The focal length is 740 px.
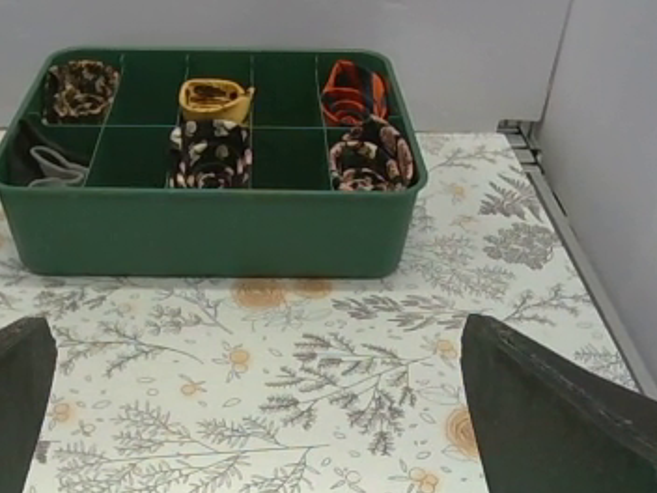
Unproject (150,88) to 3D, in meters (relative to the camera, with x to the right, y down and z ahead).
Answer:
(-0.164, -0.145, 0.662)

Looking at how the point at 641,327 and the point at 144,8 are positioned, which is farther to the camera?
the point at 144,8

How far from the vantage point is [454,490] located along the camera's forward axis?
0.42 metres

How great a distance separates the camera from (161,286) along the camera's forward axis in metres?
0.53

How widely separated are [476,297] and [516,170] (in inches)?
7.31

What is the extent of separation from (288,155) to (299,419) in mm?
226

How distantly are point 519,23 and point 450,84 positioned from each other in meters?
0.08

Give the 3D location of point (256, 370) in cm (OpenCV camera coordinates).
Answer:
(-4.7, 8.0, 47.3)

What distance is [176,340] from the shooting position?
1.602ft

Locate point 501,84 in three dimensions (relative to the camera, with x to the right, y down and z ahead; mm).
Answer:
(169, -160, 741)

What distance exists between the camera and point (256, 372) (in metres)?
0.47

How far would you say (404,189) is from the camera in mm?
534

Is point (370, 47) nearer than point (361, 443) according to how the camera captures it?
No

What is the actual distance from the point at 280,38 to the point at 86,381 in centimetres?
38.6

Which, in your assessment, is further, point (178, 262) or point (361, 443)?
point (178, 262)

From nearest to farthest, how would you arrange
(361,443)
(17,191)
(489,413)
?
(489,413) → (361,443) → (17,191)

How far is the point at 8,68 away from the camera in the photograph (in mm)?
686

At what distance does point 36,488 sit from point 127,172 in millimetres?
272

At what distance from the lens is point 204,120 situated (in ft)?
1.88

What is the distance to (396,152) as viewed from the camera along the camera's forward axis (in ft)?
1.82

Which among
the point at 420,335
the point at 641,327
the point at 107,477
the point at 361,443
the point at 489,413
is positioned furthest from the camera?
the point at 641,327

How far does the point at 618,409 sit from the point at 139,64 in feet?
2.05

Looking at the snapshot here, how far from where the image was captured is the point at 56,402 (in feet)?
1.44
